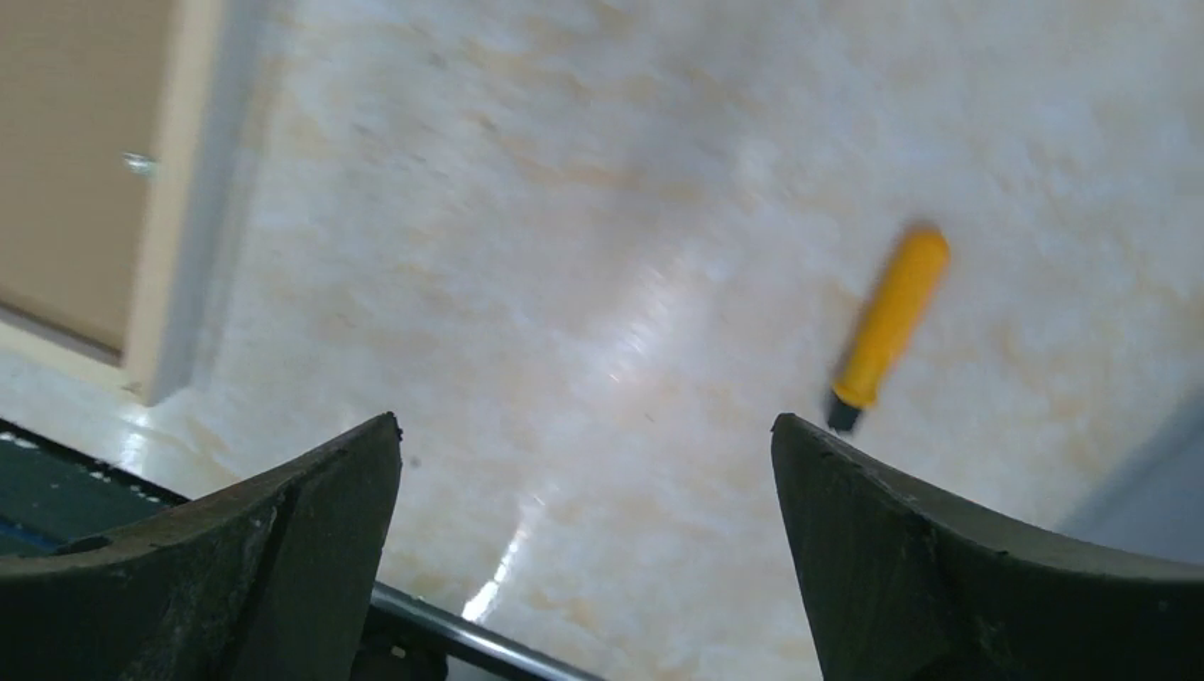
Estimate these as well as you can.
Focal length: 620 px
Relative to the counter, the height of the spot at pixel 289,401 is 0 mm.
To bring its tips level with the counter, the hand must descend 119 mm.
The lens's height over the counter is 246 mm.
